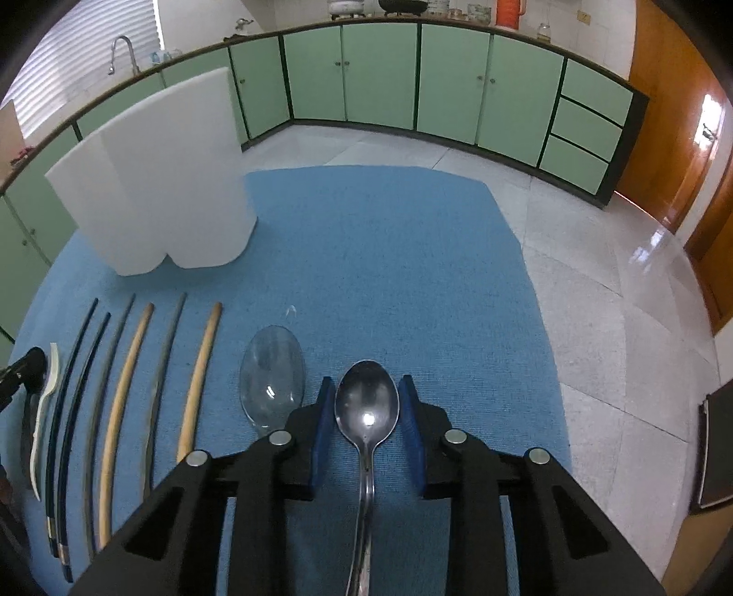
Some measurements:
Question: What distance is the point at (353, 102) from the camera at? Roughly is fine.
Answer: Looks like 1389 millimetres.

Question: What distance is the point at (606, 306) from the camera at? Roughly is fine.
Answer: Looks like 753 millimetres.

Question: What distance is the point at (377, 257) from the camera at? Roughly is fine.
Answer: Looks like 172 millimetres.

